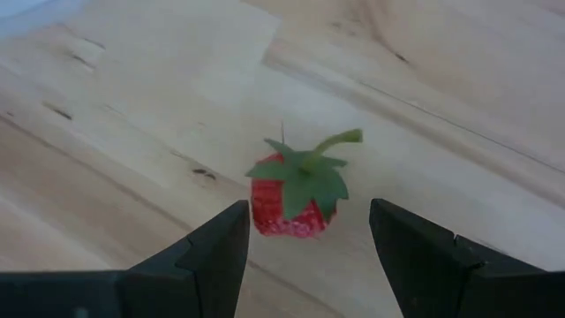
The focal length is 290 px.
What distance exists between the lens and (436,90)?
0.362 ft

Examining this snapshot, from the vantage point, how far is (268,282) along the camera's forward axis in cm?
11.9

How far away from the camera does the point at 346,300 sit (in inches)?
4.51

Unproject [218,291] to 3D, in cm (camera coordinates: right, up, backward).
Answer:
(-1.6, -3.2, -7.0)

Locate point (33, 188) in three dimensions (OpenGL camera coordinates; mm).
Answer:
(-121, -13, -137)

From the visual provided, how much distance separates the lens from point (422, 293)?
0.242 ft

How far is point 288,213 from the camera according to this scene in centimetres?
8.8

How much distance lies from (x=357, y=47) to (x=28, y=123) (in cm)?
15.7

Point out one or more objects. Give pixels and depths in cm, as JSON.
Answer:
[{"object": "red strawberry", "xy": [296, 190], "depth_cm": 9.0}]

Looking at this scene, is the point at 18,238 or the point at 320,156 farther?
the point at 18,238

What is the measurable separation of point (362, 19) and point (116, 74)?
111 mm

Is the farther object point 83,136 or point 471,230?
point 83,136

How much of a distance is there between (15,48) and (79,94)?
4.2cm

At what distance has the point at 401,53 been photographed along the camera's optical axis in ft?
0.369

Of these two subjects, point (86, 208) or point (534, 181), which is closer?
point (534, 181)

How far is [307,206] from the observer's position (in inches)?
3.56

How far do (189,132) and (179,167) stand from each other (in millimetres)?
16

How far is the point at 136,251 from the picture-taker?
0.129 m
